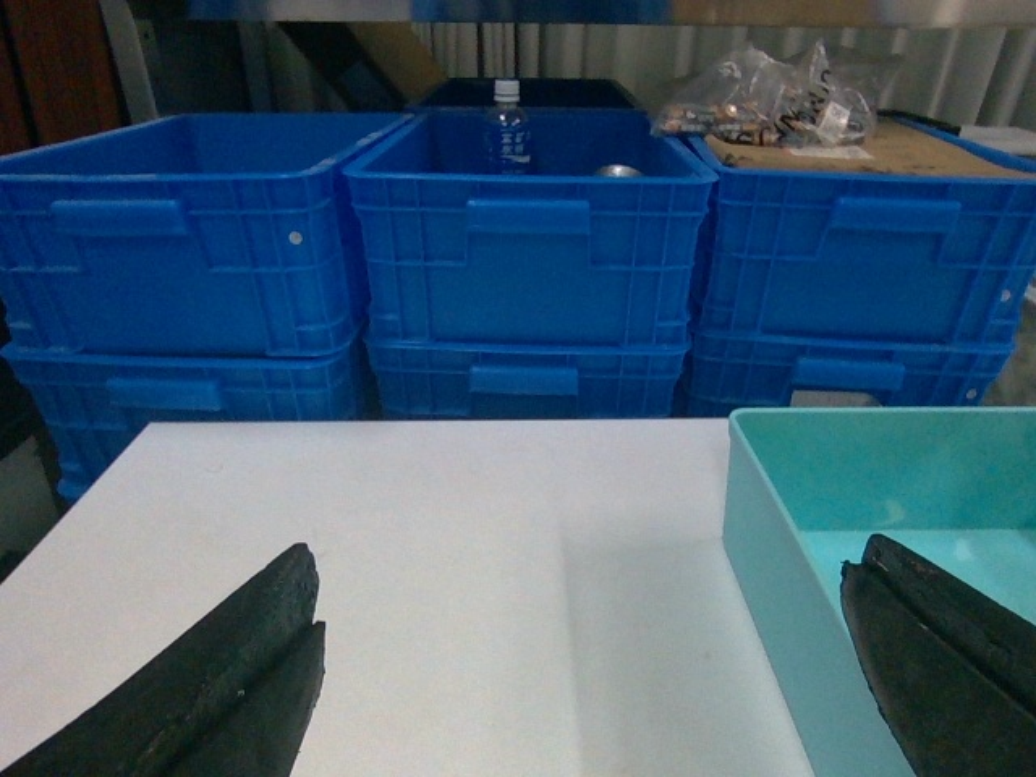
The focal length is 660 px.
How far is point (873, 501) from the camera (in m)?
0.46
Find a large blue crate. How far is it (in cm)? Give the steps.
Position in the image: (567, 254)
Edge pixels: (363, 228), (698, 228)
Size in pixels = 698 - 363 = 335 px
Real size ≈ 29.0 cm
Depth = focal length × real size / size in pixels = 660 × 29.0 / 335 = 57.1 cm
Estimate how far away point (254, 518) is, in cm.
48.9
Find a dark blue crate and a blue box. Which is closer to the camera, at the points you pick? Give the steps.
Dark blue crate: pixel (811, 254), depth ≈ 60.4 cm
Blue box: pixel (735, 371), depth ≈ 66.9 cm
Comparison: 60.4 < 66.9
Closer to the camera: dark blue crate
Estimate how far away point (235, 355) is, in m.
0.59
